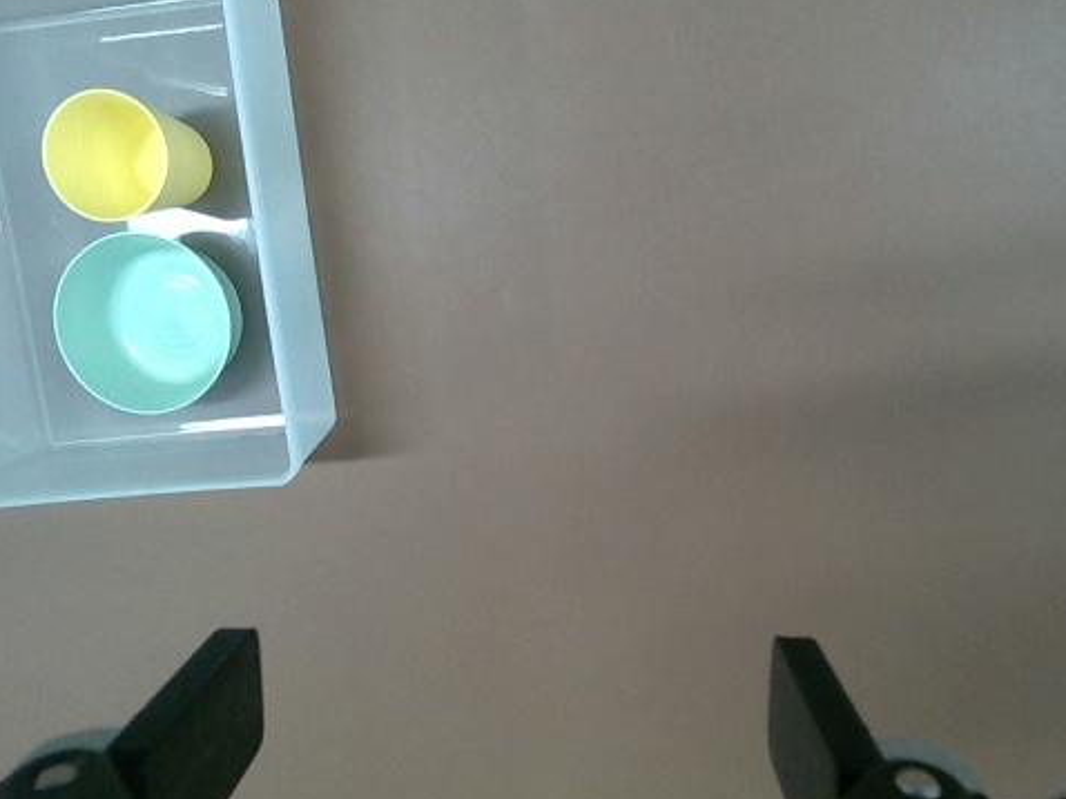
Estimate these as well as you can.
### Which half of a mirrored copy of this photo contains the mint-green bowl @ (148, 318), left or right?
right

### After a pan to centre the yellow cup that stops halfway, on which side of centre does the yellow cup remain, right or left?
left

